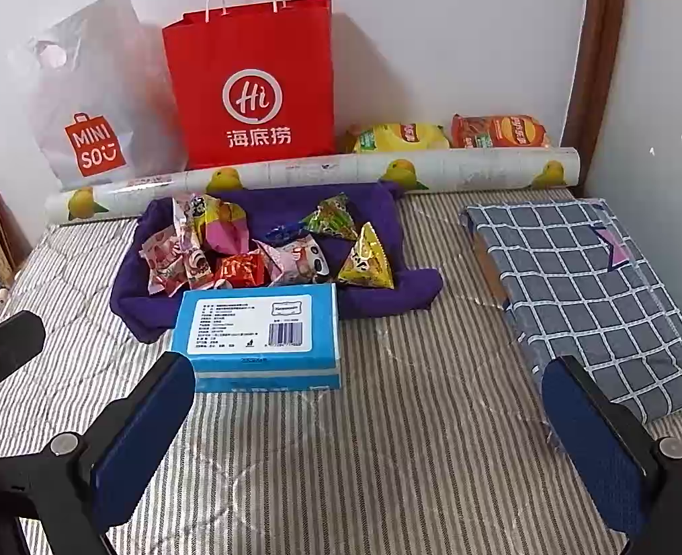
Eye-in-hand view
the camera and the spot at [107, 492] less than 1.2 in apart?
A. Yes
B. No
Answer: B
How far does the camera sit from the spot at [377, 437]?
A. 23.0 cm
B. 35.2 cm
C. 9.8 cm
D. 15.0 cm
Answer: B
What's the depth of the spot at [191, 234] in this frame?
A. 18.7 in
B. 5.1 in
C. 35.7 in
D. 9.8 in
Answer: A
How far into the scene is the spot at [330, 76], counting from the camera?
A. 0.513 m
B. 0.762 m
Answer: A
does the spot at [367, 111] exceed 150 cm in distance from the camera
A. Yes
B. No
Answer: B
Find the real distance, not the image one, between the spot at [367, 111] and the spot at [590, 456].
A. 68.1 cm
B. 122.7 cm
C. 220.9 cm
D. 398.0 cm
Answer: A
